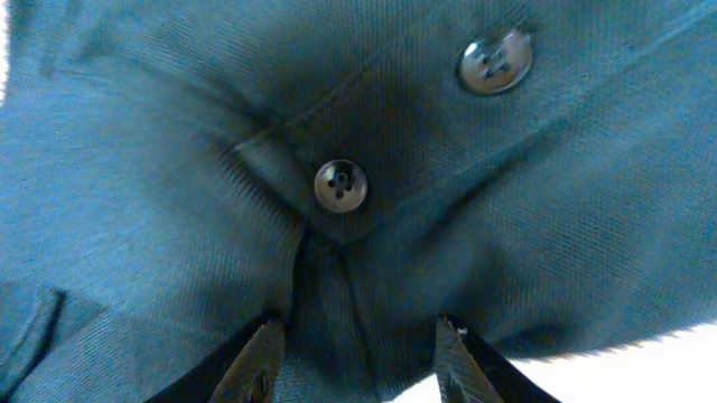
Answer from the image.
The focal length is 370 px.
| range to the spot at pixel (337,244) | 4 in |
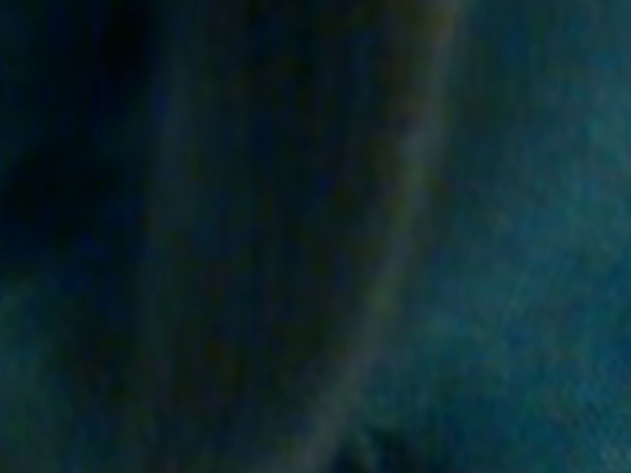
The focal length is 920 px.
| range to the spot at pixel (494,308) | 4 in |
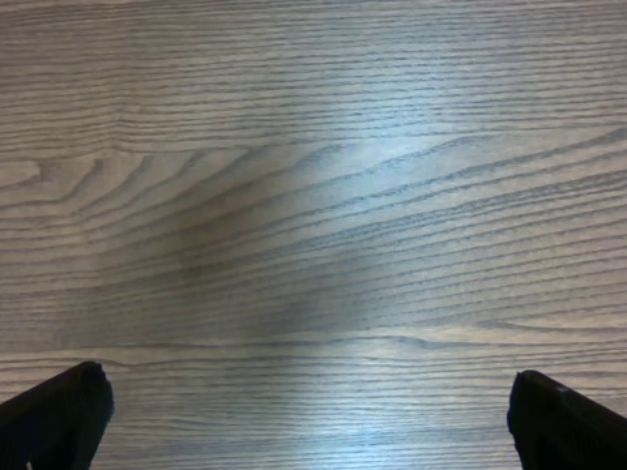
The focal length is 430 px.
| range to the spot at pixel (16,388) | 11 in |
